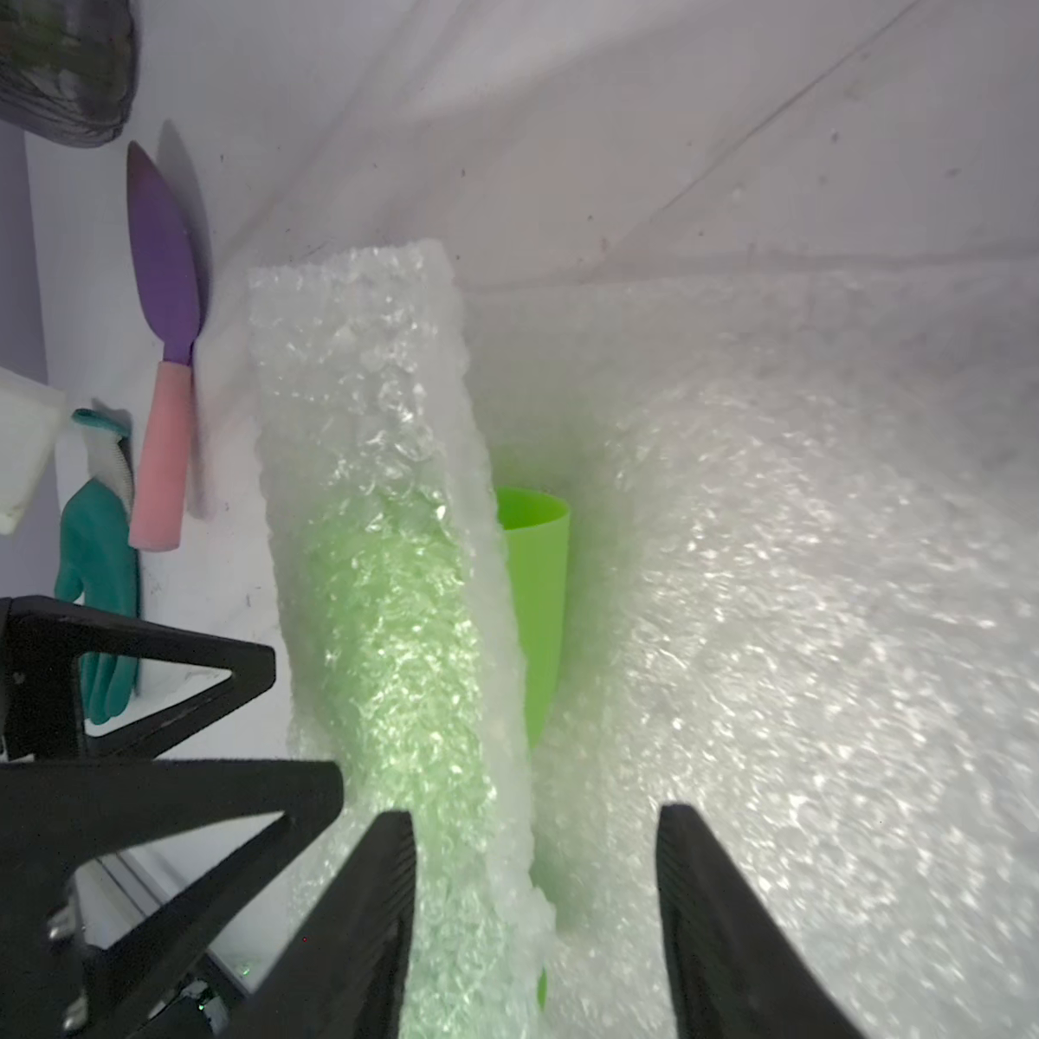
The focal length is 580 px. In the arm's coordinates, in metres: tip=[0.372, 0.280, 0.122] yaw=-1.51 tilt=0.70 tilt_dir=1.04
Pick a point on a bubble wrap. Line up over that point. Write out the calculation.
Bubble wrap: pixel (818, 676)
Going straight down, the gripper lands at: (725, 659)
Offset right in the image ≈ 0.026 m
Offset up in the image ≈ 0.000 m
Image right, in the arm's axes = (cos(yaw), sin(yaw)) = (cos(-1.51), sin(-1.51)) = (0.061, -0.998)
Image up, in the arm's axes = (-sin(yaw), cos(yaw)) = (0.998, 0.061)
Move = offset right · image right + offset up · image up = 0.026 · (0.061, -0.998) + 0.000 · (0.998, 0.061) = (0.002, -0.026) m
New position = tip + move = (0.372, 0.280) + (0.002, -0.026) = (0.374, 0.254) m
Distance to move = √(0.002² + (-0.026)²) = 0.026 m
Lined up already (within 0.02 m)? 0.026 ≥ 0.02, so no
